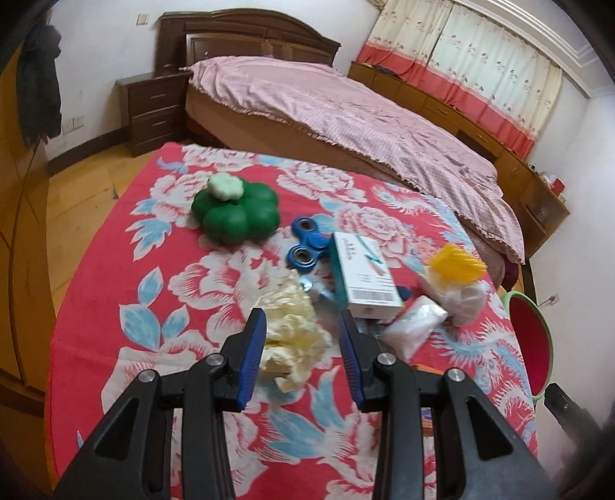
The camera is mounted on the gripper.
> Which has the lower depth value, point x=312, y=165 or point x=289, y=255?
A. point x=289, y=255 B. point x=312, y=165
A. point x=289, y=255
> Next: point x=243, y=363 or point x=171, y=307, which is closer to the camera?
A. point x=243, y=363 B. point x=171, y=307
A. point x=243, y=363
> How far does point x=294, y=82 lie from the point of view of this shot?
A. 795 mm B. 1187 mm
B. 1187 mm
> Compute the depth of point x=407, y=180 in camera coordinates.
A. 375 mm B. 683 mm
B. 683 mm
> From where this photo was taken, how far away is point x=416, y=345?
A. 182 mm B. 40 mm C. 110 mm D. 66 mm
A. 182 mm
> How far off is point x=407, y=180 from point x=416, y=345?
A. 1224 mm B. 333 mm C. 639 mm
C. 639 mm
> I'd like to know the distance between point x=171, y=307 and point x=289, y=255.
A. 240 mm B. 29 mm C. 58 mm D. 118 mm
D. 118 mm
